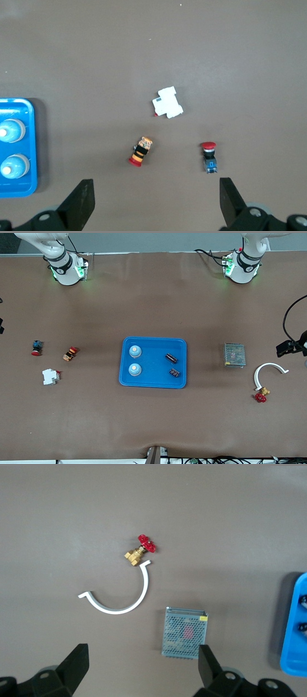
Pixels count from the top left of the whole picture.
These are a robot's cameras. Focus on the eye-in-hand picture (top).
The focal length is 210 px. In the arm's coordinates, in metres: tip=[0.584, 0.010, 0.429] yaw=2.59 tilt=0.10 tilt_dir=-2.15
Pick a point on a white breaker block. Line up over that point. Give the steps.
White breaker block: at (168, 102)
Where the gripper would land: (165, 123)
Offset right in the picture: about 0.010 m
Offset up in the picture: about 0.058 m
Picture right, in the arm's axes = (cos(yaw), sin(yaw)) = (cos(2.59), sin(2.59)) = (-0.852, 0.524)
Picture up, in the arm's axes = (-sin(yaw), cos(yaw)) = (-0.524, -0.852)
Move = offset right * picture right + offset up * picture up = 0.010 * (-0.852, 0.524) + 0.058 * (-0.524, -0.852) = (-0.039, -0.044) m
Target = tip + move = (0.584, 0.010) + (-0.039, -0.044) = (0.545, -0.034) m
Distance to move = sqrt((-0.039)^2 + (-0.044)^2) = 0.059 m
Lined up before the move (within 0.02 m)? 0.059 >= 0.02, so no
